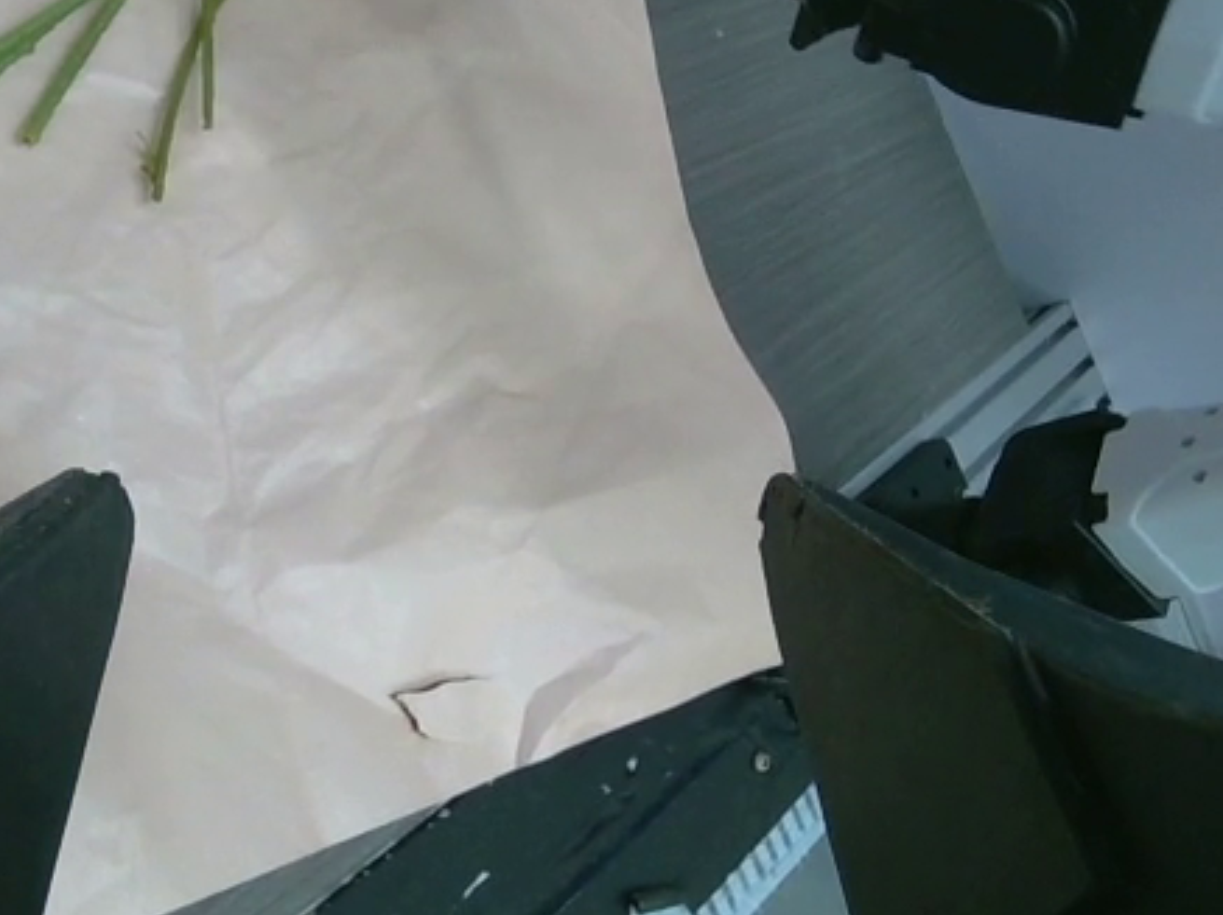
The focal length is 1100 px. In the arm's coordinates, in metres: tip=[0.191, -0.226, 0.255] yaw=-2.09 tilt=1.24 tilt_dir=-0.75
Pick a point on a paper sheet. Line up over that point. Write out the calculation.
Paper sheet: pixel (429, 412)
Spot straight below the gripper: (21, 607)
Gap right in the image ≈ 0.148 m
Gap up in the image ≈ 0.082 m
Image right, in the arm's axes = (cos(yaw), sin(yaw)) = (cos(-2.09), sin(-2.09)) = (-0.496, -0.868)
Image up, in the arm's axes = (-sin(yaw), cos(yaw)) = (0.868, -0.496)
Move = gap right × image right + gap up × image up = 0.148 × (-0.496, -0.868) + 0.082 × (0.868, -0.496) = (-0.002, -0.169) m
New position = tip + move = (0.191, -0.226) + (-0.002, -0.169) = (0.189, -0.395) m
Length of the move = √((-0.002)² + (-0.169)²) = 0.169 m
Lined up already (within 0.02 m)? 0.169 ≥ 0.02, so no
